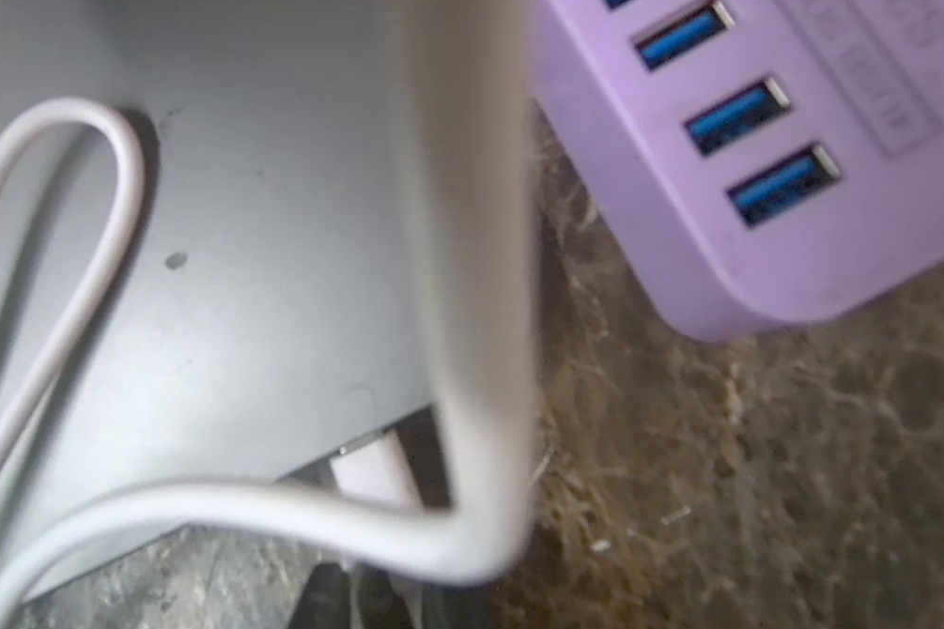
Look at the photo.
1. What is the current distance between the fingertips and the power strip near (x=820, y=90), in cm? Write numbers in words.
Nine centimetres.
